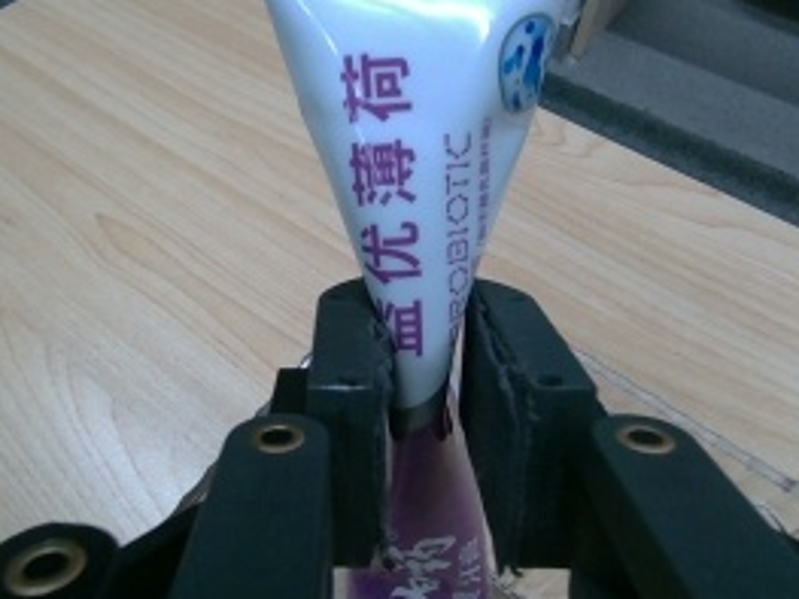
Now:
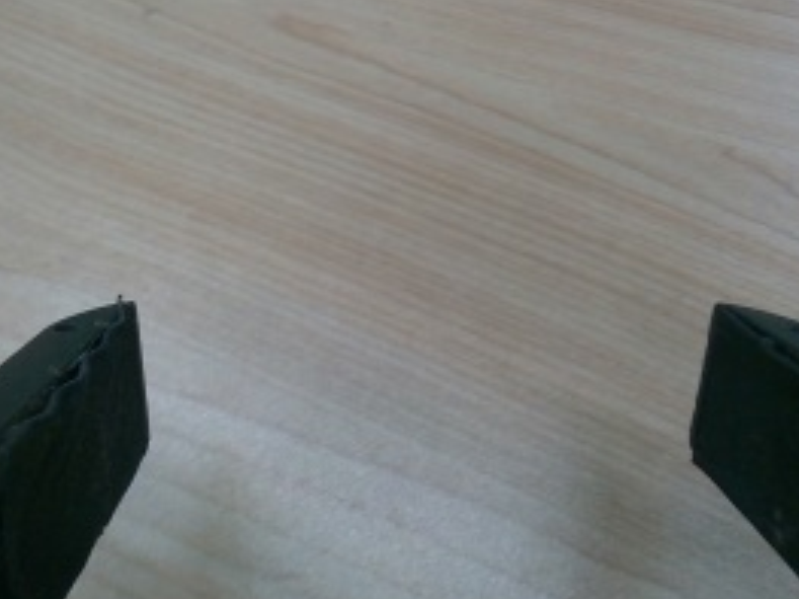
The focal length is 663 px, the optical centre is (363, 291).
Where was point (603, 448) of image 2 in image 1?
out of view
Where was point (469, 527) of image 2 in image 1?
out of view
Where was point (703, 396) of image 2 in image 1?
on the gripper
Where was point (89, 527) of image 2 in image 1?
on the gripper
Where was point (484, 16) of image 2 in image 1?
out of view
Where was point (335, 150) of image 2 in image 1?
out of view
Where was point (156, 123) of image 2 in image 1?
out of view
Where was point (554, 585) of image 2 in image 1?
out of view
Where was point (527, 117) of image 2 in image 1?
out of view
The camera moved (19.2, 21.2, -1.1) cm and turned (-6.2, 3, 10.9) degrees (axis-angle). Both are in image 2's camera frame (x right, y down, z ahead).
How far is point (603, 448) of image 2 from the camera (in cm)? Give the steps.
Match in image 1: out of view, so can't triangulate
Estimated depth ≈ 12.0 cm
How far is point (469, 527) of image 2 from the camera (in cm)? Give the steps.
Match in image 1: out of view, so can't triangulate
Estimated depth ≈ 11.4 cm
